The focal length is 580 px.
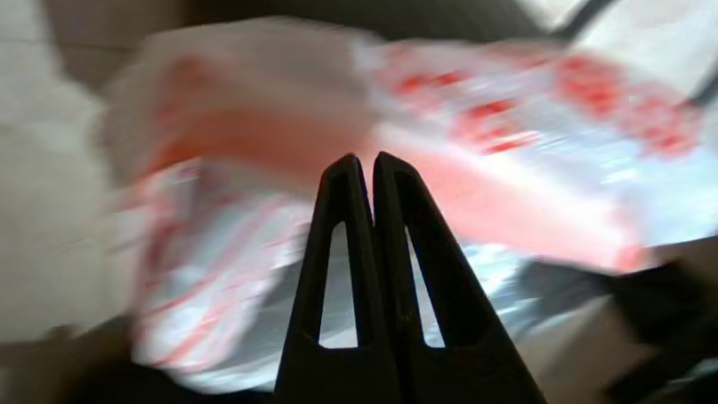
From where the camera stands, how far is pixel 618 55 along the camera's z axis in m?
0.62

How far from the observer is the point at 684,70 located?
0.66 meters

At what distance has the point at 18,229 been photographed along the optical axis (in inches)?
20.78

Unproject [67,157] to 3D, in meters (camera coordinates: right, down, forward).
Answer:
(-0.262, -0.040, 0.495)

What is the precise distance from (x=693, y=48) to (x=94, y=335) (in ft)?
2.44

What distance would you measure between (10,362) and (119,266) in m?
0.20

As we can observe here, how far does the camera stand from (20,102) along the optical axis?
1.473 ft

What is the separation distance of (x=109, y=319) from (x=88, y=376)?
0.356 feet

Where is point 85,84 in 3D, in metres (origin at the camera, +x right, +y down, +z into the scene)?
(-0.226, -0.097, 0.456)

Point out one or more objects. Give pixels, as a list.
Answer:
- band (503, 209)

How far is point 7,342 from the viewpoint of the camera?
0.62m

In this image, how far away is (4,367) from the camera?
643 millimetres

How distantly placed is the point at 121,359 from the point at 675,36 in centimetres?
73.0

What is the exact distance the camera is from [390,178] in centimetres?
12.5

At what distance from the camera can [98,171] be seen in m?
0.52
